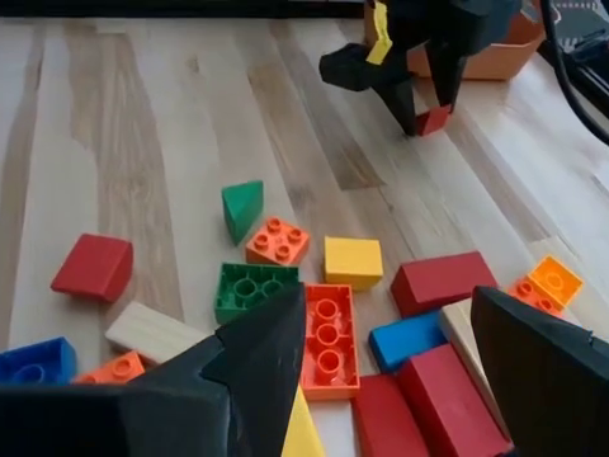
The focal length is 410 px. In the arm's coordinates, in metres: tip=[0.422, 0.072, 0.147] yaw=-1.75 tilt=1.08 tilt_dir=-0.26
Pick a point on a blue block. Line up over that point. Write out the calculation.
Blue block: at (37, 363)
Where the gripper would land: (337, 446)
Offset right in the image ≈ -0.154 m
Offset up in the image ≈ 0.026 m
Image right, in the arm's axes = (cos(yaw), sin(yaw)) = (cos(-1.75), sin(-1.75)) = (-0.178, -0.984)
Image up, in the arm's axes = (-sin(yaw), cos(yaw)) = (0.984, -0.178)
Move = offset right × image right + offset up × image up = -0.154 × (-0.178, -0.984) + 0.026 × (0.984, -0.178) = (0.053, 0.147) m
New position = tip + move = (0.422, 0.072) + (0.053, 0.147) = (0.475, 0.219) m
Length of the move = √(0.053² + 0.147²) = 0.156 m
Lined up already (within 0.02 m)? 0.156 ≥ 0.02, so no
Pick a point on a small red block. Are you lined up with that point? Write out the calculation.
Small red block: at (93, 277)
Where the gripper would land: (337, 446)
Offset right in the image ≈ -0.146 m
Offset up in the image ≈ 0.075 m
Image right, in the arm's axes = (cos(yaw), sin(yaw)) = (cos(-1.75), sin(-1.75)) = (-0.178, -0.984)
Image up, in the arm's axes = (-sin(yaw), cos(yaw)) = (0.984, -0.178)
Move = offset right × image right + offset up × image up = -0.146 × (-0.178, -0.984) + 0.075 × (0.984, -0.178) = (0.100, 0.130) m
New position = tip + move = (0.422, 0.072) + (0.100, 0.130) = (0.522, 0.202) m
Length of the move = √(0.100² + 0.130²) = 0.164 m
Lined up (within 0.02 m)? 0.164 ≥ 0.02, so no
